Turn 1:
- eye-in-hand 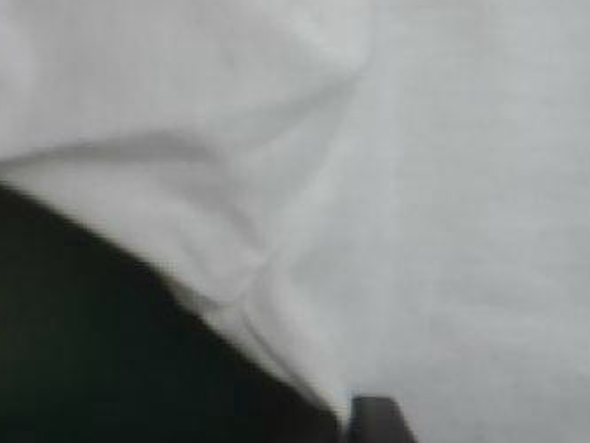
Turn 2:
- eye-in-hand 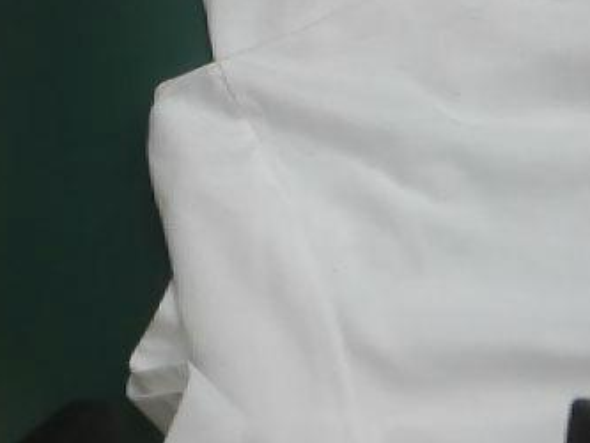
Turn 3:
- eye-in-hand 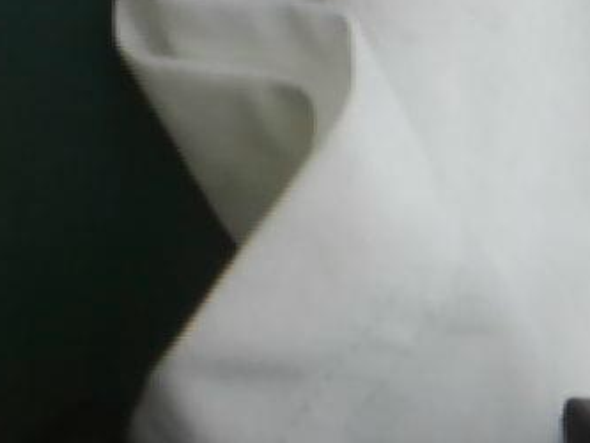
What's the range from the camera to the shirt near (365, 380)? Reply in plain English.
Close to 10 centimetres.

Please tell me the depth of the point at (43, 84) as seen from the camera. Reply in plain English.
It's 12 centimetres away.

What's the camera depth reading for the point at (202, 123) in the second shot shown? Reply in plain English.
Close to 32 centimetres.

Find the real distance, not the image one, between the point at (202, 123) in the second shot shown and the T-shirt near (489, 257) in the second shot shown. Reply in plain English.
Just about 12 centimetres.

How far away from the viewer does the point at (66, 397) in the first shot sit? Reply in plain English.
12 centimetres, roughly.

